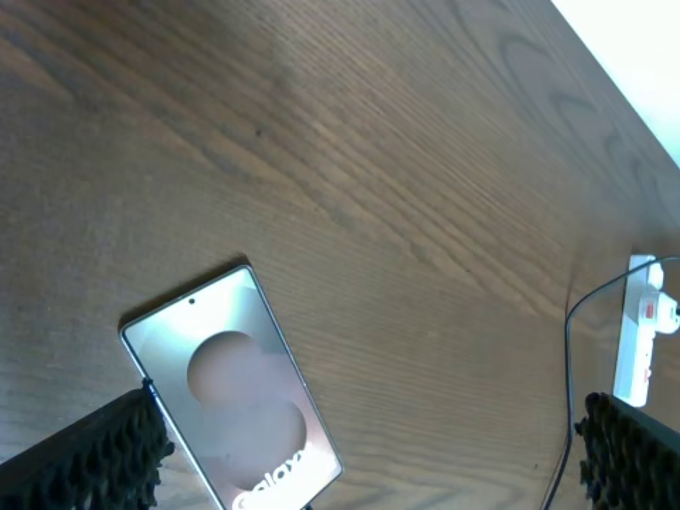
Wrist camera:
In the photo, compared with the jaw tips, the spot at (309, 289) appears higher.
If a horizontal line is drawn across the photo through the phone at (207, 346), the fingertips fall below it.
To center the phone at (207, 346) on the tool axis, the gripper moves 100 millimeters left and 89 millimeters down.
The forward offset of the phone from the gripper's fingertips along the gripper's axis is 140 millimeters.
